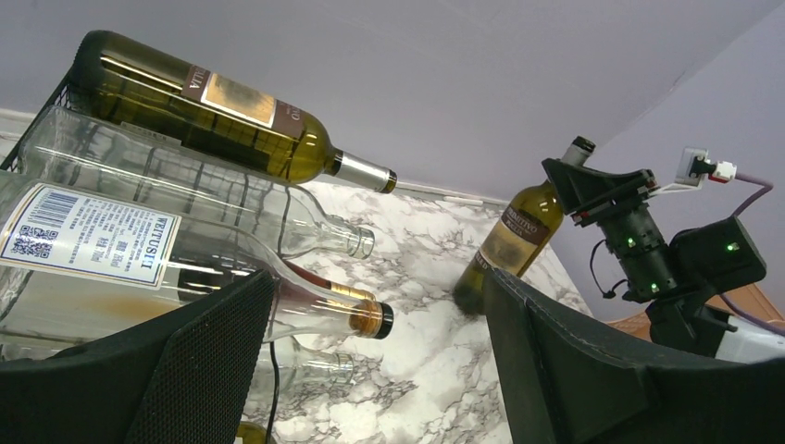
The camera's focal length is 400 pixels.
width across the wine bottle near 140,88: 0.067 metres
